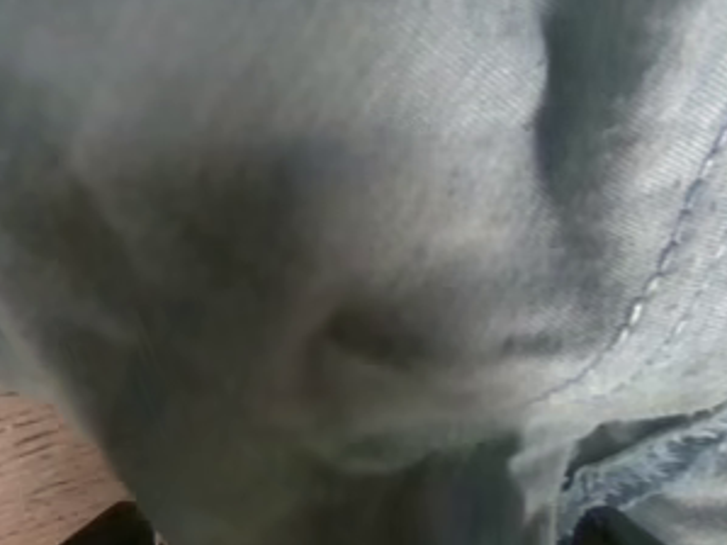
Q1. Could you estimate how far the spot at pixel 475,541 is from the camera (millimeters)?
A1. about 100 mm

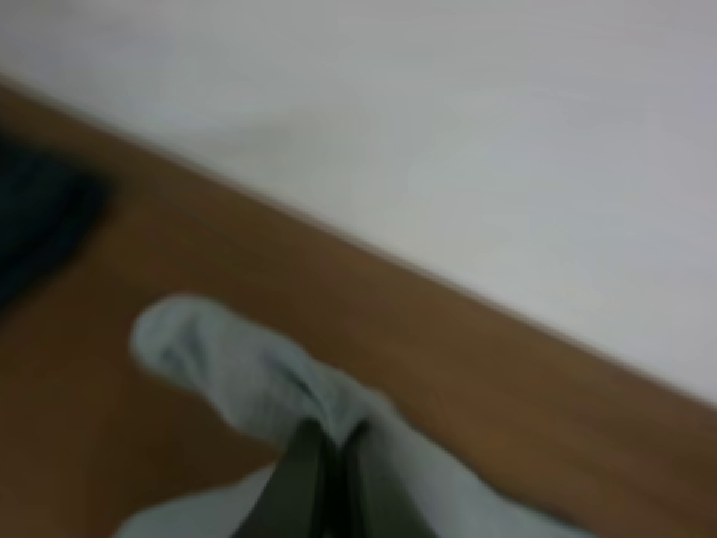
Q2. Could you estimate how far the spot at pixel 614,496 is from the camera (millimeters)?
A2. about 364 mm

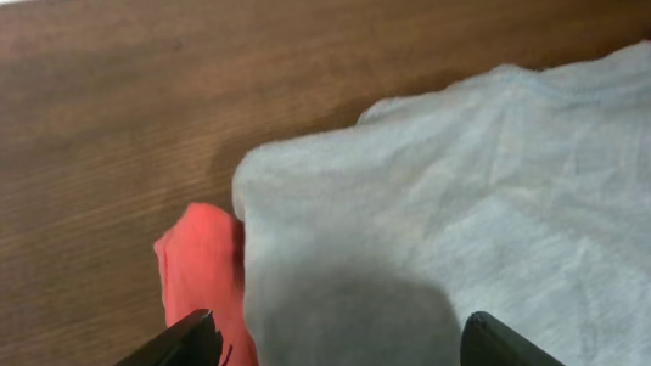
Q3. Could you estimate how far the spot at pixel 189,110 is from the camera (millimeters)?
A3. about 188 mm

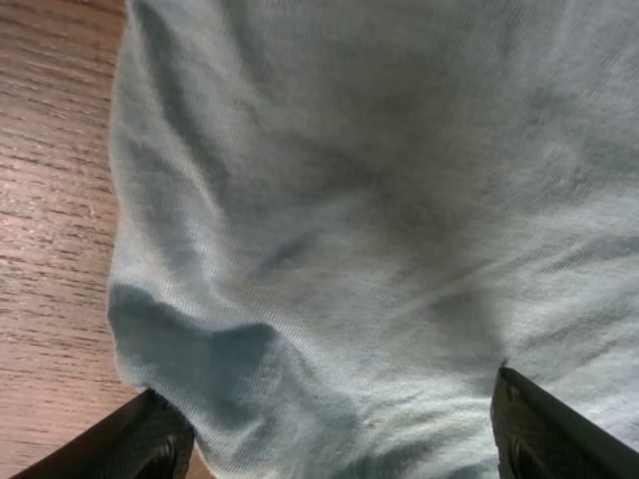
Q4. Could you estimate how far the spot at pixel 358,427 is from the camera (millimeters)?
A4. about 104 mm

